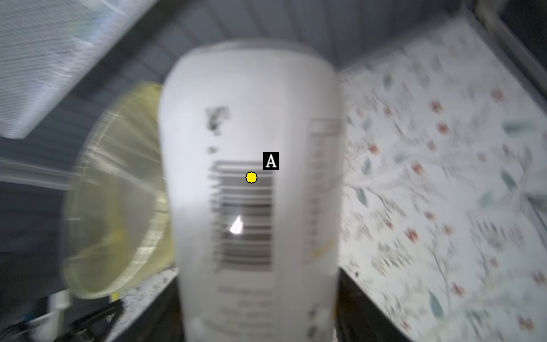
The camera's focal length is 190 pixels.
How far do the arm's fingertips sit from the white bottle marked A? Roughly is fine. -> 6cm
